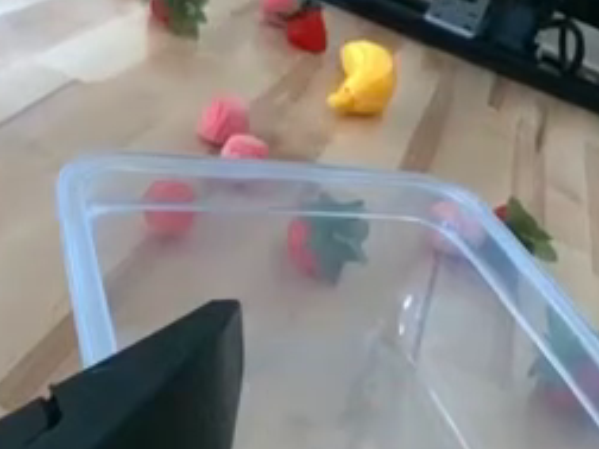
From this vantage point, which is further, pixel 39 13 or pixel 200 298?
pixel 39 13

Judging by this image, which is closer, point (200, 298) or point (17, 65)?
point (200, 298)

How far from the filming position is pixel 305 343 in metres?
0.338

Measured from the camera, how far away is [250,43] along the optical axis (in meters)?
0.589

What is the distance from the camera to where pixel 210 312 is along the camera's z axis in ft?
0.337

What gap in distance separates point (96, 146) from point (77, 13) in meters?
0.175

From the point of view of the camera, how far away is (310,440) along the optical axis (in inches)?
11.74

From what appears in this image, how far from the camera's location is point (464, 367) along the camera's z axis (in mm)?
318

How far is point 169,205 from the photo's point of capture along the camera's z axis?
284mm

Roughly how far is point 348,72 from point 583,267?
0.708ft

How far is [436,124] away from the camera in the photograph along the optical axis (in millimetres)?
553

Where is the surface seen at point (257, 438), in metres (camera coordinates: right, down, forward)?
(-0.015, 0.080, 0.295)

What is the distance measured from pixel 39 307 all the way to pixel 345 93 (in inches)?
11.14

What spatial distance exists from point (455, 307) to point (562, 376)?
0.071 meters

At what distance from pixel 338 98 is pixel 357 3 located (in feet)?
0.683

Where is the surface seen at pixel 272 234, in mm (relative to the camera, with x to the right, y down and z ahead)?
(-10, 4, 311)

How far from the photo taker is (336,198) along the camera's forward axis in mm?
307

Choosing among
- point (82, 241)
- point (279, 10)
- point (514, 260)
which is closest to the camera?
point (82, 241)

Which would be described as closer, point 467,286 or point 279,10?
point 467,286

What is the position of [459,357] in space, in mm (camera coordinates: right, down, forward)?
(68, 56, 322)

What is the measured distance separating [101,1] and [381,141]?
0.237m

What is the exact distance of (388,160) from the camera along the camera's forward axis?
492 mm

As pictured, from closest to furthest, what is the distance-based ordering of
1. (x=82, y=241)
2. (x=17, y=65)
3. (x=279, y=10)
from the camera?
1. (x=82, y=241)
2. (x=17, y=65)
3. (x=279, y=10)
